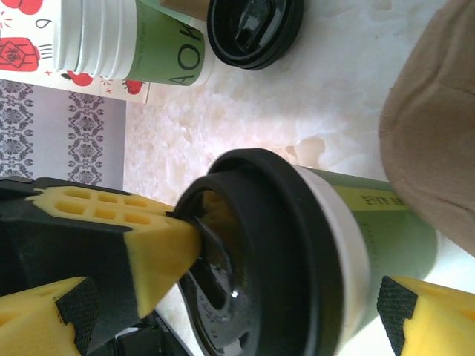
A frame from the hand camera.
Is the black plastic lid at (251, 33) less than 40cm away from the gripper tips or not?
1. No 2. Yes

2

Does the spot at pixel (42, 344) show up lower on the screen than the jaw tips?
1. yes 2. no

1

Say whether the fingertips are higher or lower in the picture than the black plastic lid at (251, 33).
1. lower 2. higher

1

